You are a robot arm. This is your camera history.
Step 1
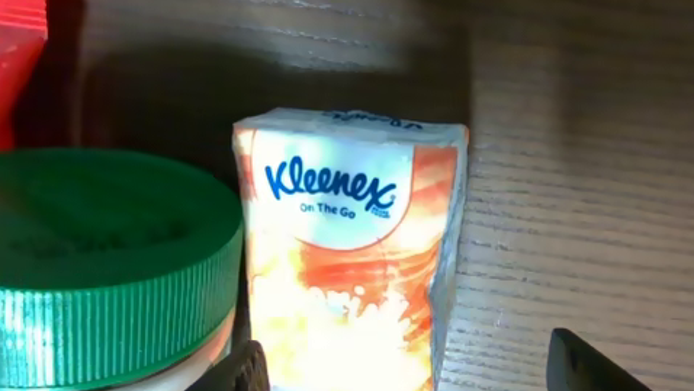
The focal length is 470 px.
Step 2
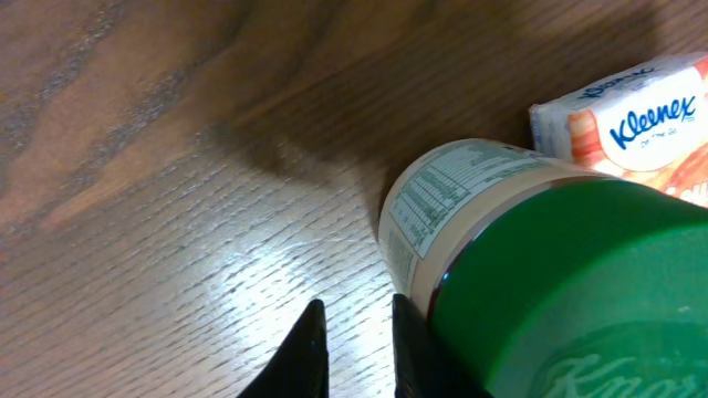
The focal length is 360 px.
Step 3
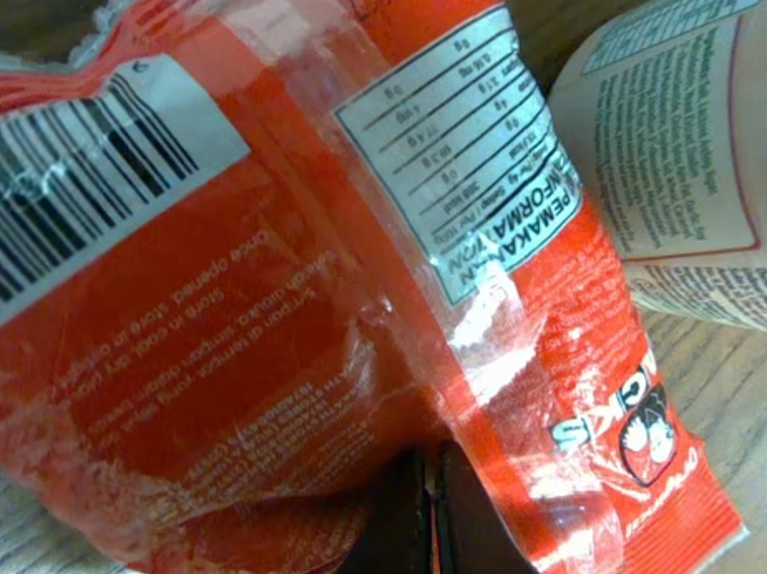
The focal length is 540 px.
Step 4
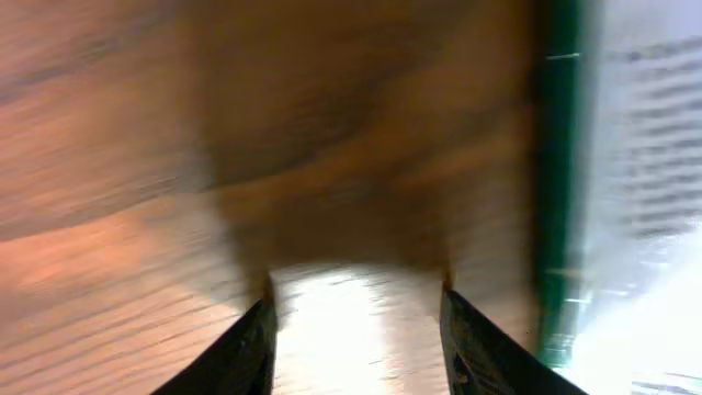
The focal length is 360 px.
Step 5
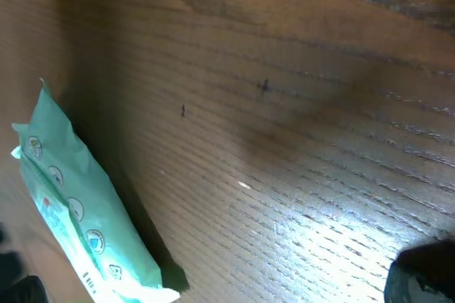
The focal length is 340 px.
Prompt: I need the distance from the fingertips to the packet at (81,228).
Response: 3.7 inches

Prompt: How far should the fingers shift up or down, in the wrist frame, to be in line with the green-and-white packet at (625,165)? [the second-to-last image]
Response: 1.7 inches up

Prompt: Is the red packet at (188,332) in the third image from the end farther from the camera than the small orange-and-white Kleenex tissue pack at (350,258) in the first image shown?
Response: Nope

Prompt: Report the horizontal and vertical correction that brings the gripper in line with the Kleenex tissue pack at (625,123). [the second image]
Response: 3.2 inches right; 1.9 inches up

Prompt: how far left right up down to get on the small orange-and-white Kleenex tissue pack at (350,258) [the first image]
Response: 0.4 inches left; 0.6 inches up

